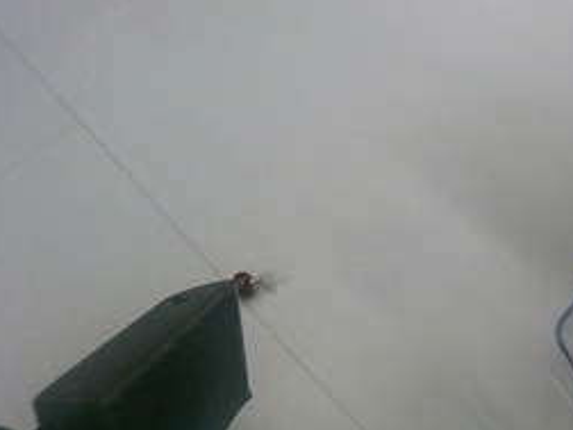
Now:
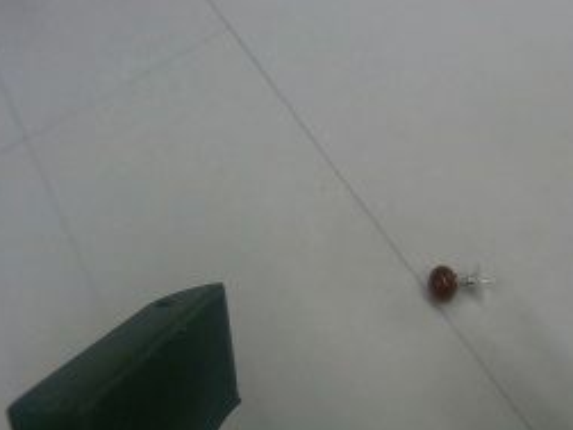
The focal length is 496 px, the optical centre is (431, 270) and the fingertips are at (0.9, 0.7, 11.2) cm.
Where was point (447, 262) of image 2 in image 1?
[250, 270]
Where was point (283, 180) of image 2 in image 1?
[127, 231]
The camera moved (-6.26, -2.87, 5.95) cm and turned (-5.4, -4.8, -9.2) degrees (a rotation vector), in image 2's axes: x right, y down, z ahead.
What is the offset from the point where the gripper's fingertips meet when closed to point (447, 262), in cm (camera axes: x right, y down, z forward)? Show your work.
In image 1: (250, 270)
Lens distortion: small
With the camera's turn undone = (250, 270) rotated by (5.4, 4.8, 9.2) degrees = (301, 199)
Parallax in x = 301 - 447 = -146 px
Pixels from centre = 301 - 431 = -130 px
Depth = (focal length × move right - pixels from centre × move ahead) / parallax = (496 × (-6.26) - (-130) × 5.95) / (-146) = (-3104.96 - (-773.5)) / (-146) = -2331.46 / (-146) = 16.0 cm
Right of the camera = (x - centre x) × depth / focal length = (447 - 431) × 16.0 / 496 = 0.5 cm
Down from the camera = (y - centre y) × depth / focal length = (262 - 270) × 16.0 / 496 = -0.3 cm
From the fingertips = (right, down, depth) - fingertips = (0.5, -0.3, 16.0) - (0.9, 0.7, 11.2) = (-0.4, -1.0, 4.8) cm
Between the fingers? no
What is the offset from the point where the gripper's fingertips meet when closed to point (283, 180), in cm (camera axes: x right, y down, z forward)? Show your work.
In image 1: (127, 231)
Lens distortion: small
With the camera's turn undone = (127, 231) rotated by (5.4, 4.8, 9.2) degrees = (190, 143)
Parallax in x = 190 - 283 = -93 px
Pixels from centre = 190 - 431 = -241 px
Depth = (focal length × move right - pixels from centre × move ahead) / parallax = (496 × (-6.26) - (-241) × 5.95) / (-93) = (-3104.96 - (-1433.95)) / (-93) = -1671.01 / (-93) = 18.0 cm
Right of the camera = (x - centre x) × depth / focal length = (283 - 431) × 18.0 / 496 = -5.4 cm
Down from the camera = (y - centre y) × depth / focal length = (180 - 270) × 18.0 / 496 = -3.3 cm
From the fingertips = (right, down, depth) - fingertips = (-5.4, -3.3, 18.0) - (0.9, 0.7, 11.2) = (-6.3, -4.0, 6.8) cm
Between the fingers? no
